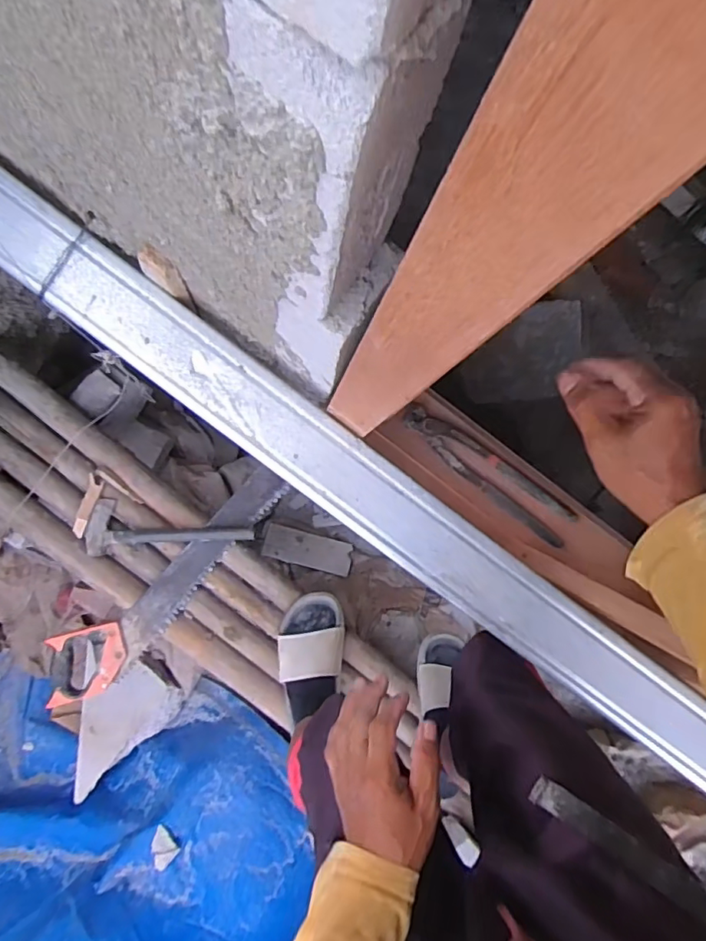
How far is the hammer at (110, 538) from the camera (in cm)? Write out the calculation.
Edge pixels: (85, 544), (252, 528)
Actual size across the view: about 28.4 cm
Apparent size = sqrt((252 - 85)^2 + (544 - 528)^2) = 168 px
Focal length: about 550 px
Distance from the camera = focal length * actual size / apparent size = 550 * 28.4 / 168 = 93.0 cm
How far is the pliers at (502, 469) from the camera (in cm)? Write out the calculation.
Edge pixels: (402, 416), (562, 539)
Actual size across the view: about 22.0 cm
Apparent size = sqrt((562 - 402)^2 + (539 - 416)^2) = 202 px
Distance from the camera = focal length * actual size / apparent size = 550 * 22.0 / 202 = 59.9 cm
